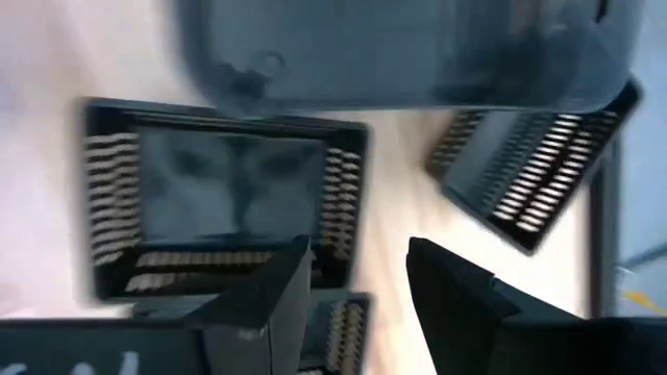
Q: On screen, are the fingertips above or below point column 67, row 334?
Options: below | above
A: above
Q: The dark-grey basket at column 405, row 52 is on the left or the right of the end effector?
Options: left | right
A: right
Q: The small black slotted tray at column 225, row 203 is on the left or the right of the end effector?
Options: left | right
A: left
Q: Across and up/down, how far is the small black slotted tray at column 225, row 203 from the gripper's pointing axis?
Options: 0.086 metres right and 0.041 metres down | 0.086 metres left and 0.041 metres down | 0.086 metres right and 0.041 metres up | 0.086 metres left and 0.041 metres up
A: 0.086 metres left and 0.041 metres down
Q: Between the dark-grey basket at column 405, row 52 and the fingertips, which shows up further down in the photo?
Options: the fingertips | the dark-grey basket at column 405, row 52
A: the fingertips
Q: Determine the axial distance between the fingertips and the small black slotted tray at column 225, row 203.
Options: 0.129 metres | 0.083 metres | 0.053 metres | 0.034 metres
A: 0.129 metres
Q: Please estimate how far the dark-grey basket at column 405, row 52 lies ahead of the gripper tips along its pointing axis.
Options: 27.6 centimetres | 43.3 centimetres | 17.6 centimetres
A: 17.6 centimetres
